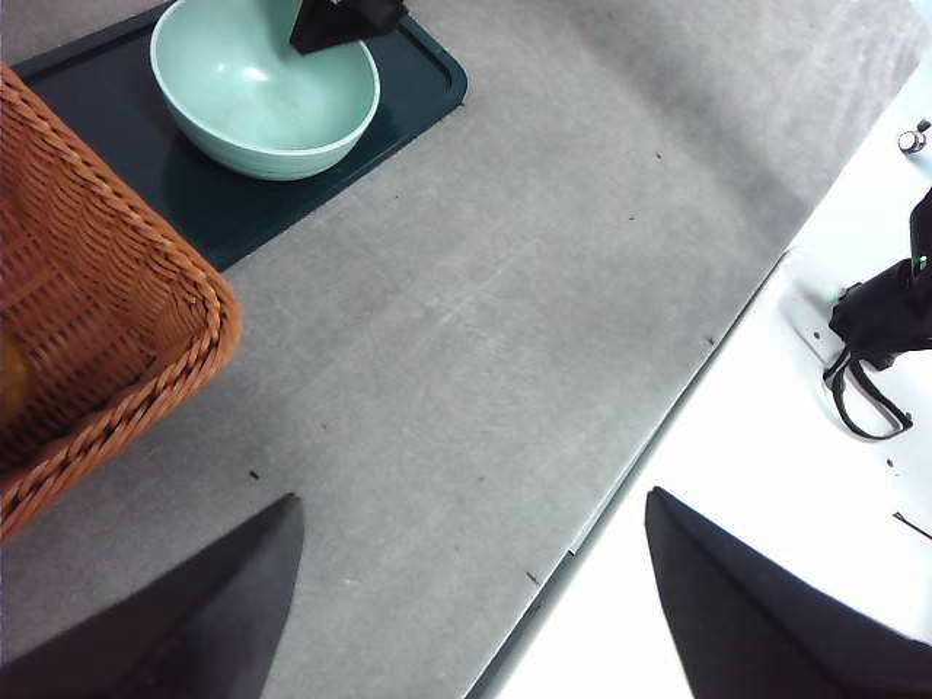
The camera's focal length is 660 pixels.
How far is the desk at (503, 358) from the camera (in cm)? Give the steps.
Actual size ~ 25.0 cm
Opposite edges: (311, 216), (633, 454)
Size in the image = sqrt((633 - 311)**2 + (454 - 216)**2) = 400 px
Depth = focal length * actual size / size in the image = 660 * 25.0 / 400 = 41.2 cm
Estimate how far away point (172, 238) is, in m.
0.30
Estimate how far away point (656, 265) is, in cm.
48.6
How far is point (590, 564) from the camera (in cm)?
37.9
